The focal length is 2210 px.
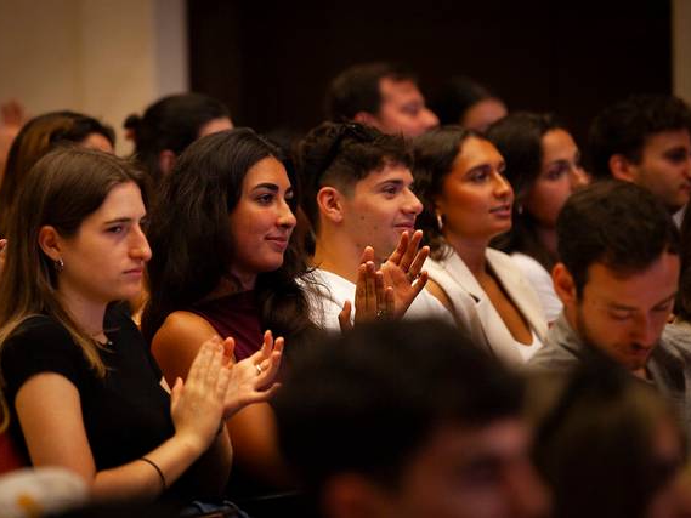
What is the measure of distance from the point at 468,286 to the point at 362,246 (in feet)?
1.70

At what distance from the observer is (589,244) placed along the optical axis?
4349 millimetres

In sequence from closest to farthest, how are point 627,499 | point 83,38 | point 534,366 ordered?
point 627,499 → point 534,366 → point 83,38

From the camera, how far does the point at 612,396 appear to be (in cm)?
290

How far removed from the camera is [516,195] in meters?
7.45

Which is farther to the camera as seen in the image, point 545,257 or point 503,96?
point 503,96

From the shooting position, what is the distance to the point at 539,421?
2.92m

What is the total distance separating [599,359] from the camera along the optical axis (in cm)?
304

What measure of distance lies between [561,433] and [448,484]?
0.46 m

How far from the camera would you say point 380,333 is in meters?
2.59

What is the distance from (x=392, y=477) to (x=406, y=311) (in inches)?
112

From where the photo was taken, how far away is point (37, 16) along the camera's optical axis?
9908 millimetres

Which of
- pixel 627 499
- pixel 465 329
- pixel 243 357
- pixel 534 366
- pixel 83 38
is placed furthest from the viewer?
pixel 83 38

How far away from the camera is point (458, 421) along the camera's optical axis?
8.14 ft

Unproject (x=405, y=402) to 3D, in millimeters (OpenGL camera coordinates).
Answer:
(66, -160, -2457)

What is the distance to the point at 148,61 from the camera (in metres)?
9.67

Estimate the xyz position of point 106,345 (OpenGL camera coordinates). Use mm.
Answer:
(-486, -175, -4479)

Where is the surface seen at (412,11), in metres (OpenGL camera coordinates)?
(0.33, 1.23, -10.96)

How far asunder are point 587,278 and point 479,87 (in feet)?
17.2

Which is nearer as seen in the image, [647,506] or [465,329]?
[647,506]

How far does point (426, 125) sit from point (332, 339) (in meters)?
5.87

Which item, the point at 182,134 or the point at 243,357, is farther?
the point at 182,134

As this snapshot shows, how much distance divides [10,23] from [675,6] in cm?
298
